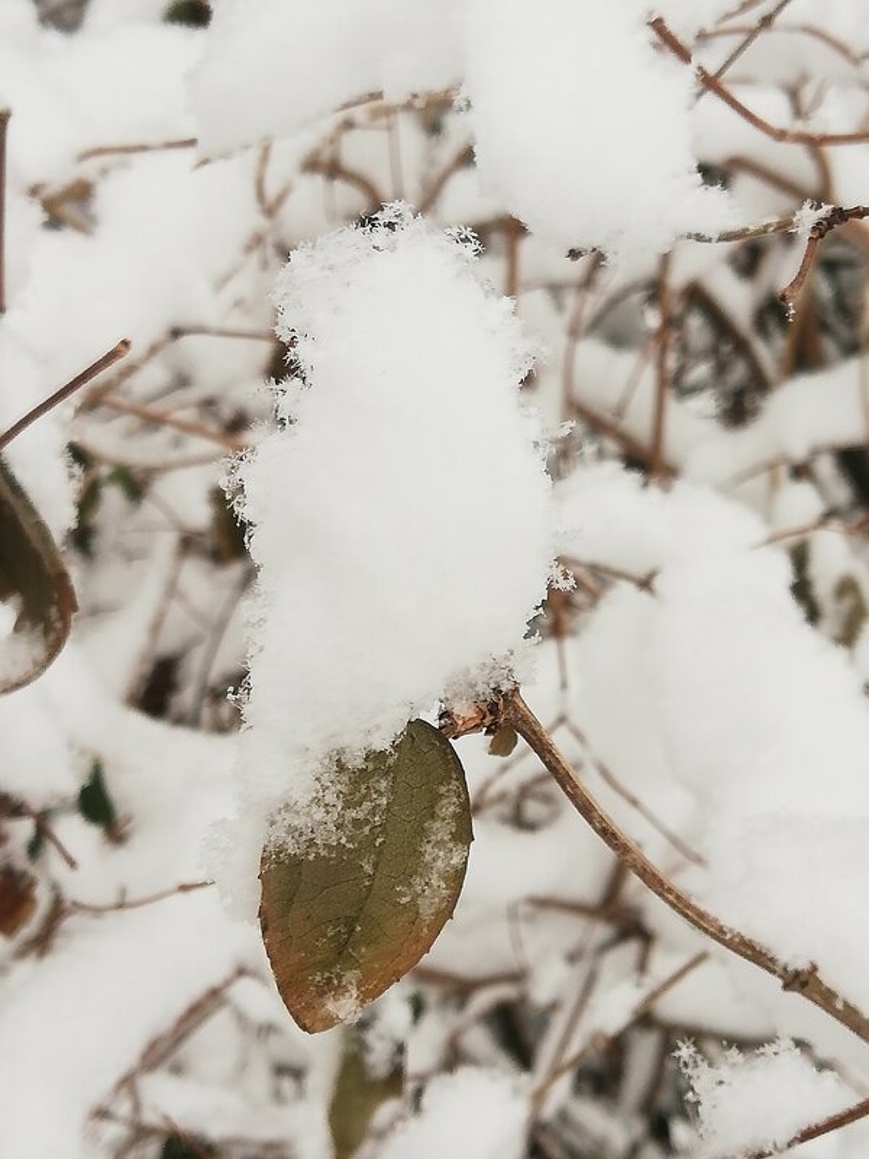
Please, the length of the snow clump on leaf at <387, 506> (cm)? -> 10.0
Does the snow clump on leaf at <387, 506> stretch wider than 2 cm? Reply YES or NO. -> YES
